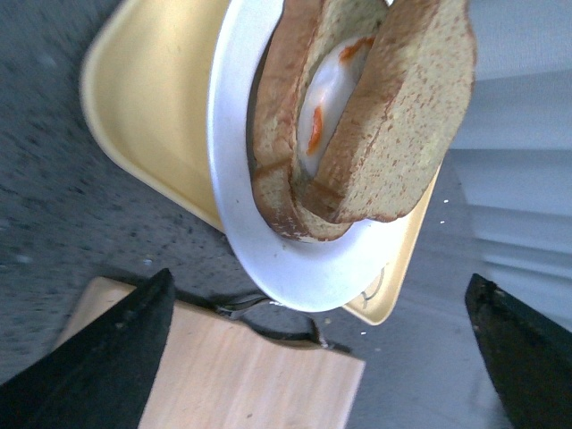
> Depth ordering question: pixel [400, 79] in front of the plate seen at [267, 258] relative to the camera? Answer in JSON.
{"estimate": true}
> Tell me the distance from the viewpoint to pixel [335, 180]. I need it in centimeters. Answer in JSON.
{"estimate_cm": 15.4}
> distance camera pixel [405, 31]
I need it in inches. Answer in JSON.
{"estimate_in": 5.6}
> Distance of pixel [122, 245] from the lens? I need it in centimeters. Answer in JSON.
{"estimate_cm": 15.2}
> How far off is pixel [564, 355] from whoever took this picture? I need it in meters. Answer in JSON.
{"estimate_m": 0.070}
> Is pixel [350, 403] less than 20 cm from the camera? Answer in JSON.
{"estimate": false}
